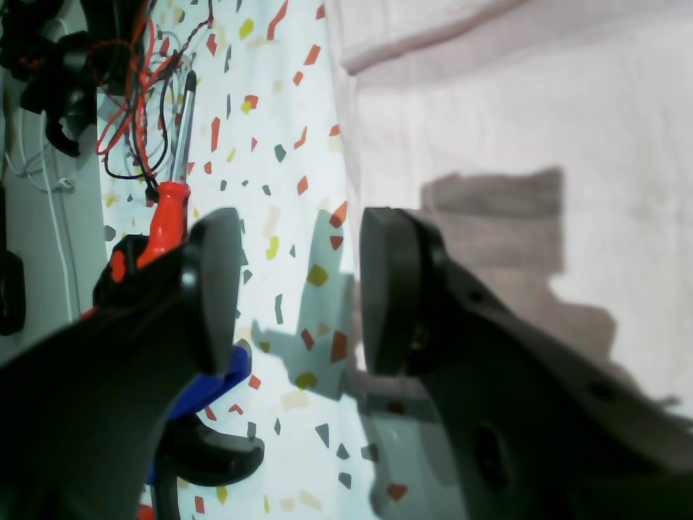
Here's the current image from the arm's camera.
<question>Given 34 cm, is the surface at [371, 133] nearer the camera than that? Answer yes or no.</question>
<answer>Yes</answer>
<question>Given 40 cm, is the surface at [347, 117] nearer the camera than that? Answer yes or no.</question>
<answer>Yes</answer>
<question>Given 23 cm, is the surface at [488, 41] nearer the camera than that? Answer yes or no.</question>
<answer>Yes</answer>
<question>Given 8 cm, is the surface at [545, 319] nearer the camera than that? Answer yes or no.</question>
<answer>No</answer>
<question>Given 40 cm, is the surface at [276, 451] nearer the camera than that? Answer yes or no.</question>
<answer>Yes</answer>
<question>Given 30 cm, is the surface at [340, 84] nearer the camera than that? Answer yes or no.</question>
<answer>Yes</answer>
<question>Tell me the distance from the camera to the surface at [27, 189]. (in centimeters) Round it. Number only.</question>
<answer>49</answer>
